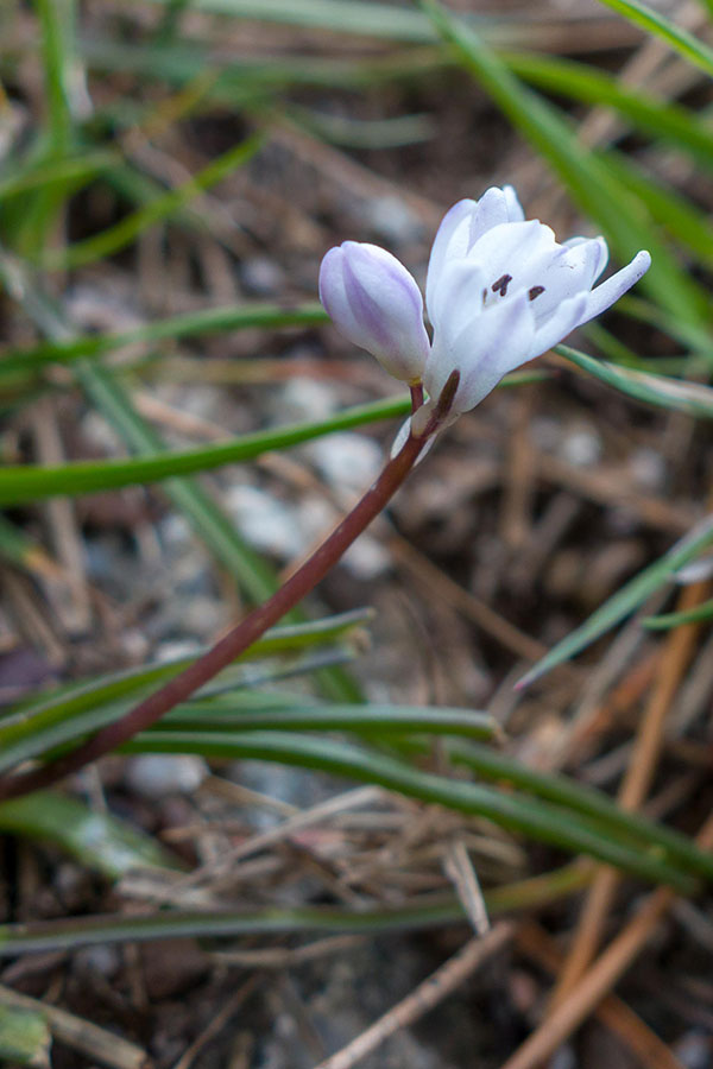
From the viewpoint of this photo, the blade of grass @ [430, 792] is 12.9 cm away.
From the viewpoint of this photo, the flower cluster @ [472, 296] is 9.6 cm away.
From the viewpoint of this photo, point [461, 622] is 17.5 cm away.
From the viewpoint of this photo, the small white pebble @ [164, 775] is 14.4 cm away.
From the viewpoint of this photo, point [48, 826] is 13.0 cm away.
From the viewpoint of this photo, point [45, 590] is 15.5 cm away.
